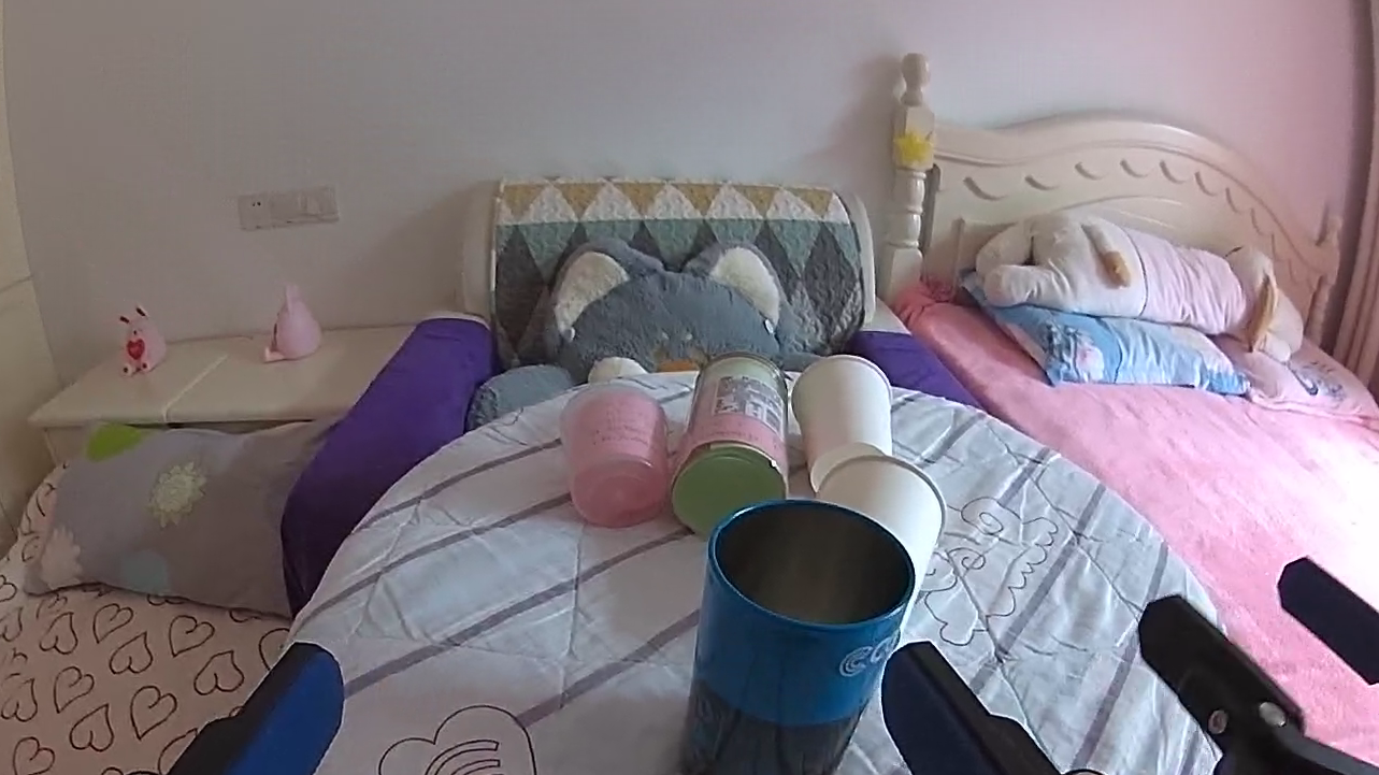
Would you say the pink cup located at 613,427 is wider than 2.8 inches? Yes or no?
no
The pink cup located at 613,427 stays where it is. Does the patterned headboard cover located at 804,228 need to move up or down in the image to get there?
down
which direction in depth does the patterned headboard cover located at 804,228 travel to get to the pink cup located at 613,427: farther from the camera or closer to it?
closer
